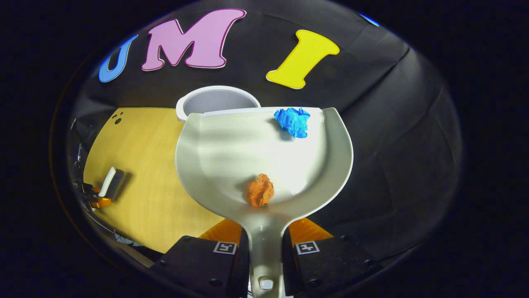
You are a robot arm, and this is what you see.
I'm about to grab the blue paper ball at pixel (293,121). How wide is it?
About 0.038 m.

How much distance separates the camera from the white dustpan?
About 0.165 m.

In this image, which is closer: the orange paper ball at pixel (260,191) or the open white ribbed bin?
The orange paper ball.

